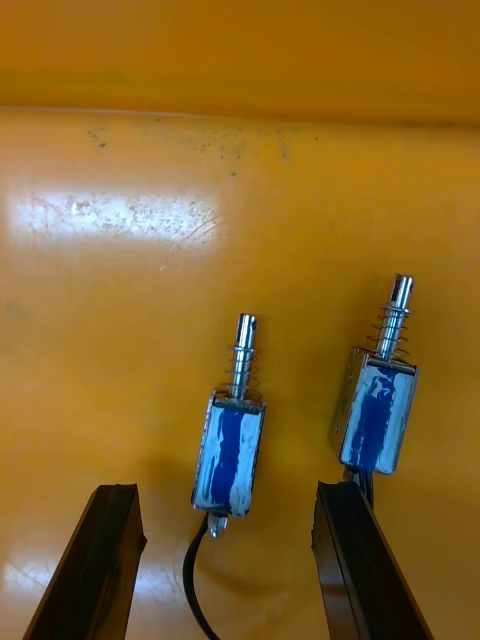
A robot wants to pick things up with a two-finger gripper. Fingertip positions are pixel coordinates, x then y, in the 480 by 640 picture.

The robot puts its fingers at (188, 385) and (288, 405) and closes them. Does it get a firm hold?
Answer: Yes

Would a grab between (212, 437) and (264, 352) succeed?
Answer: No

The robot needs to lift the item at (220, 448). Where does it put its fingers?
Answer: [[170, 393], [302, 418]]

